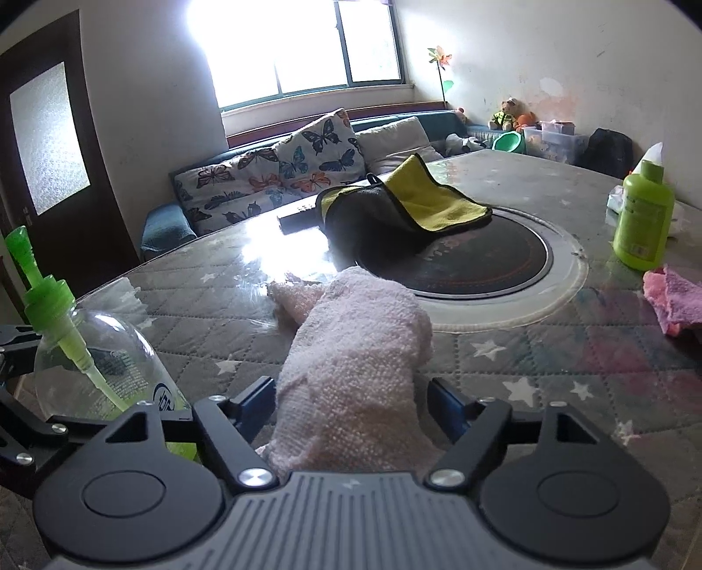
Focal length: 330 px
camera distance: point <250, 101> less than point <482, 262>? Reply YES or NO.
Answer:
NO
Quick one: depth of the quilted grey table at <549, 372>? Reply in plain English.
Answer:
The estimated depth of the quilted grey table at <549, 372> from the camera is 192 millimetres.
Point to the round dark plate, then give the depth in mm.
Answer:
<483, 263>, 326 millimetres
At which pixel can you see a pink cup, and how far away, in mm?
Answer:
This photo doesn't show any pink cup.
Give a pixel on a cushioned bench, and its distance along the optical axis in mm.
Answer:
<285, 171>, 1757 millimetres
